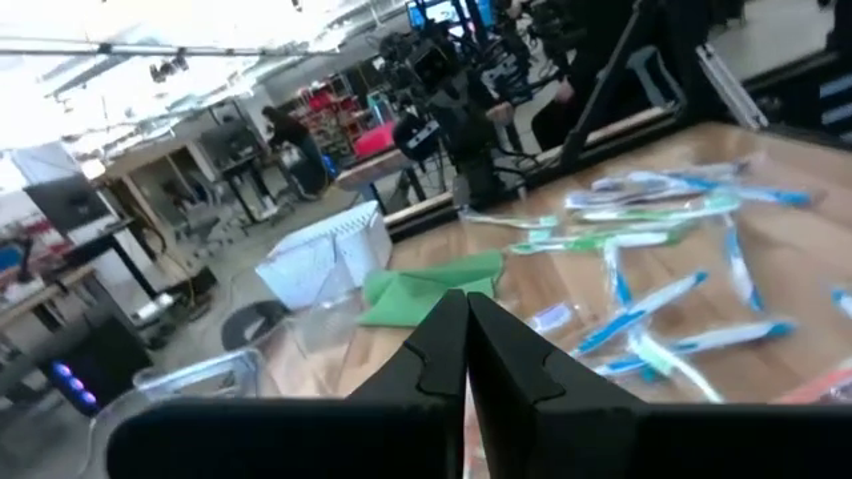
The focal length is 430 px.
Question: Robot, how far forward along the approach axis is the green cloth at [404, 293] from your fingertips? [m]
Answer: 0.371 metres

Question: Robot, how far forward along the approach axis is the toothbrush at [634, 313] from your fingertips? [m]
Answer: 0.221 metres

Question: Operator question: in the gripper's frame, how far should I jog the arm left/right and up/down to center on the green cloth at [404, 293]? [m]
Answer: left: 0.041 metres and down: 0.178 metres

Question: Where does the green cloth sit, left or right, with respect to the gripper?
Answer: left

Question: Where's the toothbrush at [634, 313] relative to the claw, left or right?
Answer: right

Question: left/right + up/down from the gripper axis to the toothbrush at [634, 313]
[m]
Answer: right: 0.160 metres and down: 0.122 metres

